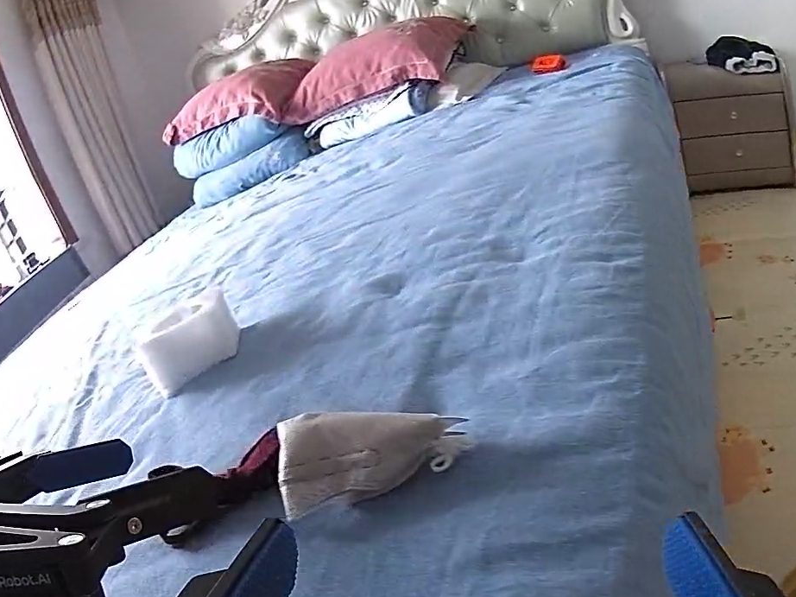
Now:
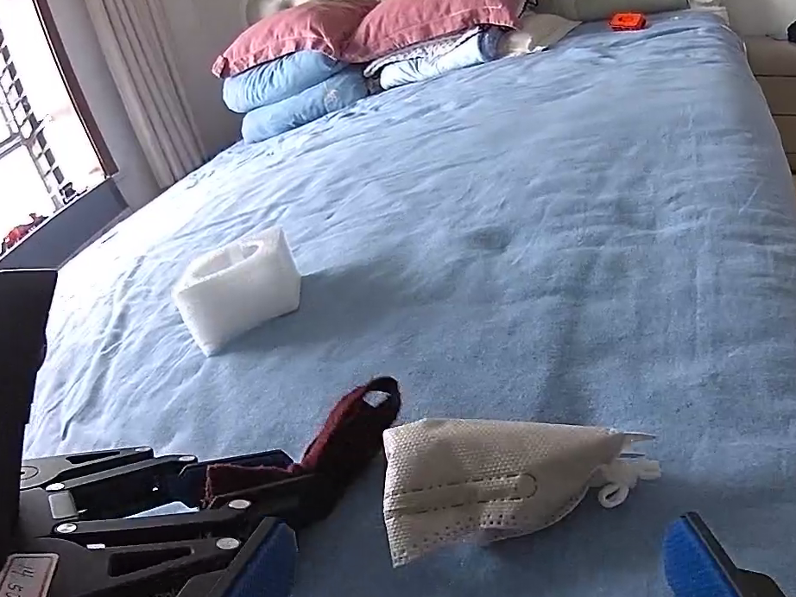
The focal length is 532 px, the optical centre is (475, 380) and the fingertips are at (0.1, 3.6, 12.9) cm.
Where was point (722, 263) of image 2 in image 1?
[566, 281]
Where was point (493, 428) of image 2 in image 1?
[351, 417]
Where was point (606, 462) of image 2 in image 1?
[435, 439]
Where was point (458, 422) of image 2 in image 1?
[328, 414]
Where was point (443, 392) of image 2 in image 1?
[335, 403]
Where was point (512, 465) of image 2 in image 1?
[363, 443]
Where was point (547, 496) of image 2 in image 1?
[389, 465]
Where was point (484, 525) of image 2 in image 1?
[348, 488]
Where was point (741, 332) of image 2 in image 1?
[568, 333]
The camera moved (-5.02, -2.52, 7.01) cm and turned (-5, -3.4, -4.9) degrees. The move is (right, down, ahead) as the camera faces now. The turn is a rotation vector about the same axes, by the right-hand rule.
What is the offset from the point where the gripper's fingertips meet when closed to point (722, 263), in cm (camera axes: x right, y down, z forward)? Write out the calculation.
Same point in image 1: (566, 281)
Lens distortion: too large to triangulate
Depth ≈ 27.3 cm
Right of the camera ≈ 13.9 cm
Down from the camera ≈ -6.6 cm
From the fingertips = (right, down, depth) - fingertips = (13.9, -6.6, 27.3) - (0.1, 3.6, 12.9) = (13.8, -10.2, 14.4) cm
Between the fingers? no
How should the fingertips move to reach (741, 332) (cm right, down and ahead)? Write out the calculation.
Same point in image 1: (568, 333)
Lens distortion: too large to triangulate
Depth ≈ 22.6 cm
Right of the camera ≈ 12.4 cm
Down from the camera ≈ -2.3 cm
From the fingertips = (right, down, depth) - fingertips = (12.4, -2.3, 22.6) - (0.1, 3.6, 12.9) = (12.3, -5.9, 9.7) cm
Between the fingers? no
